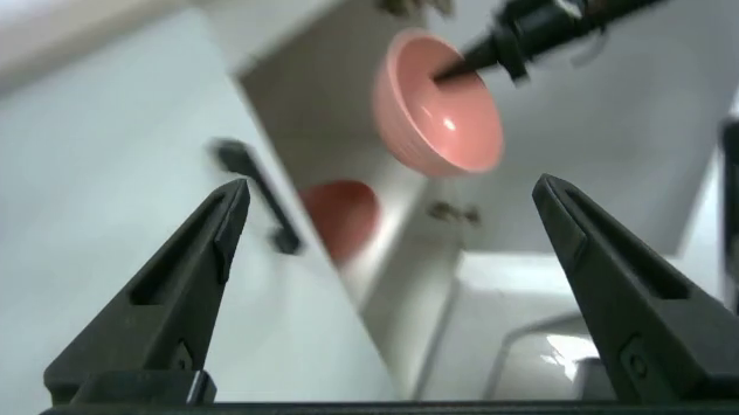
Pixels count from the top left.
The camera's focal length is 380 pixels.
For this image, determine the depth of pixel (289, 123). Somewhere near 30.9 inches.
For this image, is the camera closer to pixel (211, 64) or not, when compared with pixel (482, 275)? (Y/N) Y
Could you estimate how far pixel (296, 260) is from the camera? 12.9 inches from the camera.
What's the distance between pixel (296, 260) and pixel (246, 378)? Best guess: 3.9 inches.
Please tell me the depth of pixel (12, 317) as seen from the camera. It's roughly 6.2 inches from the lens.
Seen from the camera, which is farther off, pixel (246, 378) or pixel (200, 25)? Pixel (246, 378) is farther.
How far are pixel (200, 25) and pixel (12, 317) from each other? Looks like 7.0 inches.
